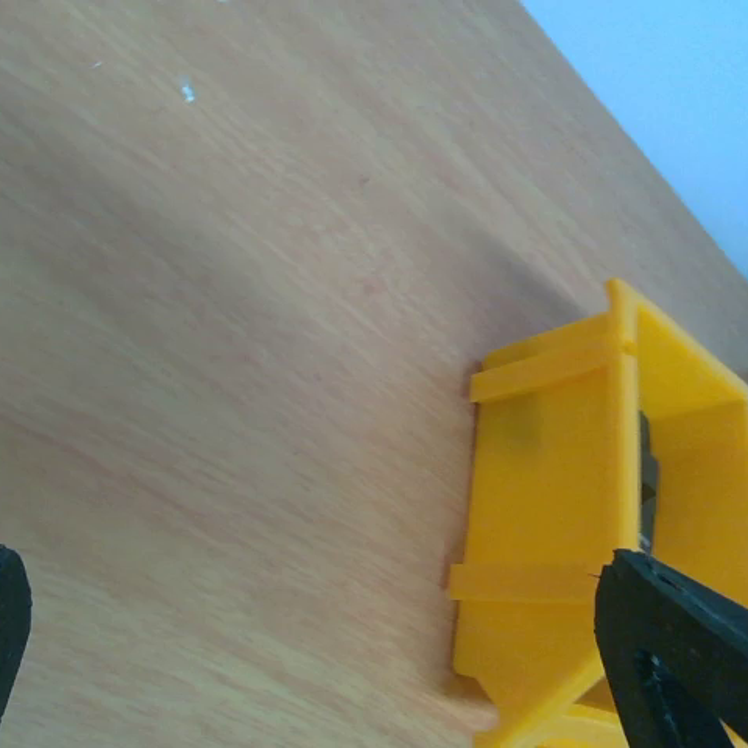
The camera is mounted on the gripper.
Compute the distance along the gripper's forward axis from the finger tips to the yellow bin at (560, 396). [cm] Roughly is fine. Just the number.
15

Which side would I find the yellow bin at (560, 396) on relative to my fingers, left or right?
right

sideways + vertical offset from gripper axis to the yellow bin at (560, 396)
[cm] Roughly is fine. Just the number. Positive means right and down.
(10, 5)

